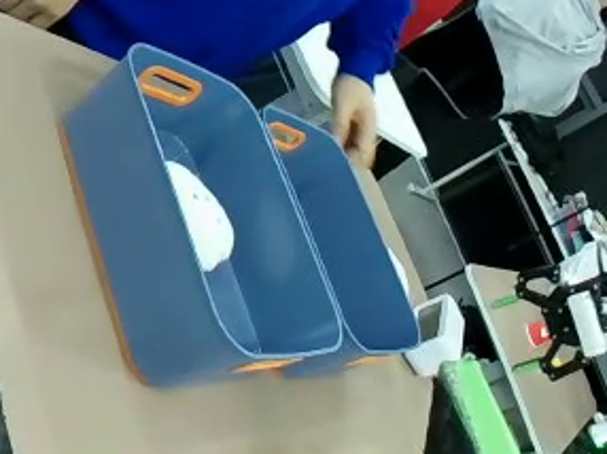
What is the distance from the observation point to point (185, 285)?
546mm

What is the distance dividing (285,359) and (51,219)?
0.21 meters

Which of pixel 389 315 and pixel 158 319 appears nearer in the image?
pixel 158 319

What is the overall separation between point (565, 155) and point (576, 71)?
3.642ft

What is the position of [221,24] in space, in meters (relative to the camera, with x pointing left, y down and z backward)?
(0.092, -0.232, -0.851)

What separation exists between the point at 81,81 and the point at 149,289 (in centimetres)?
25.2

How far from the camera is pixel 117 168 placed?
0.60m

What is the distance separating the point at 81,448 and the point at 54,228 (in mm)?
180

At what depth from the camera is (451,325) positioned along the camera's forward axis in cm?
115.2

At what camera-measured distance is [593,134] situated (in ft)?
14.46

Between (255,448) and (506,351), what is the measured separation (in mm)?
1595

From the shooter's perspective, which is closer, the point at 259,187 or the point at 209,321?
the point at 209,321

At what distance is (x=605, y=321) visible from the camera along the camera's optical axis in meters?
0.87

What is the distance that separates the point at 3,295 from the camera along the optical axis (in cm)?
49.9

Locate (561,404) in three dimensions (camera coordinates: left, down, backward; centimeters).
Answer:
(-84.8, 57.7, -237.3)

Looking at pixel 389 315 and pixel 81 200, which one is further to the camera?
pixel 389 315

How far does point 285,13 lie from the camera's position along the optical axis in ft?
2.80

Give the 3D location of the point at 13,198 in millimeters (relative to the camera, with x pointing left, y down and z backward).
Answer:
(220, -21, -554)

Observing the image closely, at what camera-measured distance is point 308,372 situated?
30.20 inches

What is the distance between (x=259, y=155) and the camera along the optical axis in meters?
0.76

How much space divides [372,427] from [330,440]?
10.5 cm
